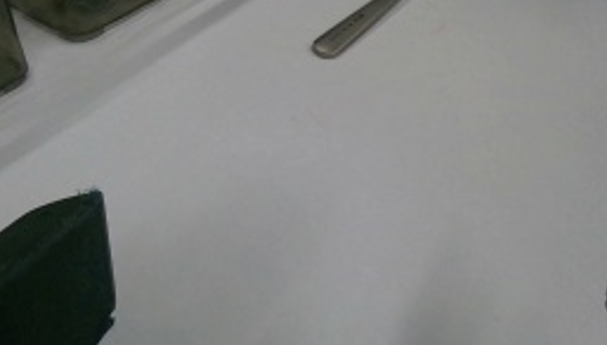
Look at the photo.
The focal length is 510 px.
less depth (the point at (497, 187) vs the point at (485, 291))	point at (485, 291)
the point at (67, 140)-the point at (308, 289) closer to camera	point at (308, 289)
depth reading for the point at (433, 8) (centimetres)	27.9
the point at (582, 142) camera distance (centimetres)	21.8
the point at (67, 140) to the point at (334, 124) dist (centimetres)	10.0
3D dist the point at (497, 187) to the point at (485, 291) (centimetres)	4.8
